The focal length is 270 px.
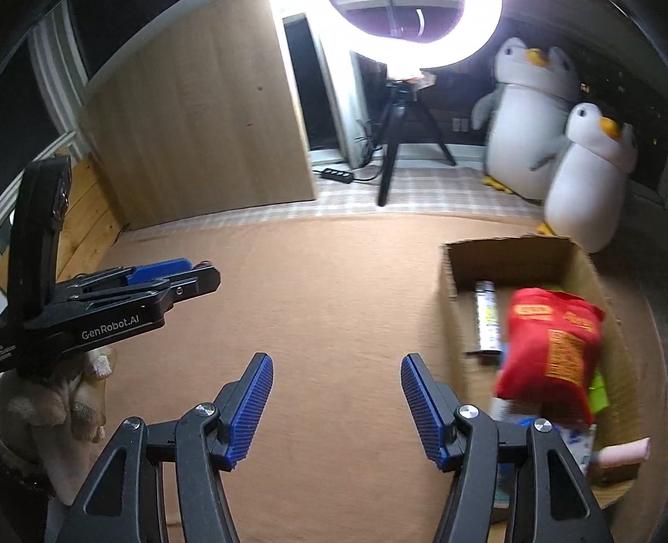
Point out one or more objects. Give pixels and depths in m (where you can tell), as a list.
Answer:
- cardboard box (507, 253): 0.231 m
- pink tube (624, 454)
- black tripod (399, 132): 0.348 m
- dark packet (485, 322): 0.222 m
- red snack bag (550, 352): 0.131 m
- lit ring light (412, 28)

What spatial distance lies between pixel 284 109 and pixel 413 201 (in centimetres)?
24.5

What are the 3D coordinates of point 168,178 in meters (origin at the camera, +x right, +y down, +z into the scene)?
(-0.347, -0.202, 0.463)

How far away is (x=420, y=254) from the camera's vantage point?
31.5cm

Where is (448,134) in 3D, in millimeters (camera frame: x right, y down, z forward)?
(241, -294, 476)

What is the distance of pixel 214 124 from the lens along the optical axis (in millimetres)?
379

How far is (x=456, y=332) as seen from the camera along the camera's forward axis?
0.616 feet

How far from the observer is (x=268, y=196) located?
0.455 m

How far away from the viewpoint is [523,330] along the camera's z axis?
0.520 ft

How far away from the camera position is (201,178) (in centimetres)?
45.5

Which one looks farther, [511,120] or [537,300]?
[511,120]

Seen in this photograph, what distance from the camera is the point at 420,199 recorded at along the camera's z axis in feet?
1.277

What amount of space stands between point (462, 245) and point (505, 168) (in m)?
0.232

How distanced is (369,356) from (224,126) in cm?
41.8

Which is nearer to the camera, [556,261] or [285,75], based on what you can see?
[556,261]

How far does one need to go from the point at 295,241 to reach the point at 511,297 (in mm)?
291

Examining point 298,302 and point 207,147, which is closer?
point 298,302

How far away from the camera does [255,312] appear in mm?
310
